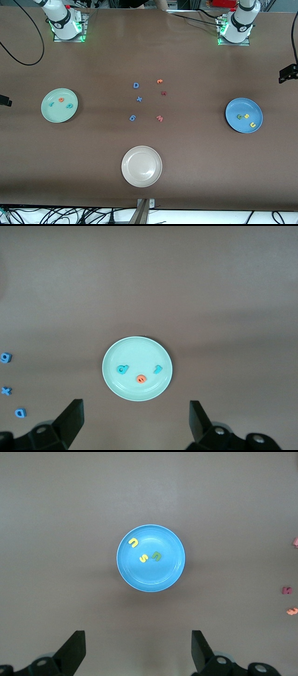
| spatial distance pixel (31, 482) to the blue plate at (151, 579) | 17.1in |
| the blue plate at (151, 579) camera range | 21.7in |
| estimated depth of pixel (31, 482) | 19.7in |
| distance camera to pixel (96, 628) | 23.3in |
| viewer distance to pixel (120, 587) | 22.2in |
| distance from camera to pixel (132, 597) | 22.4in |
